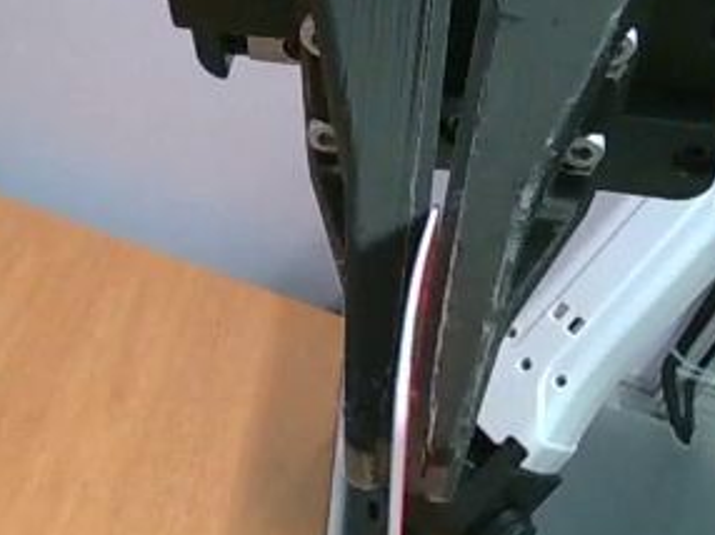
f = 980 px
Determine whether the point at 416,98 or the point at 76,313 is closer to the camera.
point at 416,98

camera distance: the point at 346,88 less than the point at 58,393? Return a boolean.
True

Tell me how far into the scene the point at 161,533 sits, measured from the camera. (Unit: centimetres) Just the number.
54

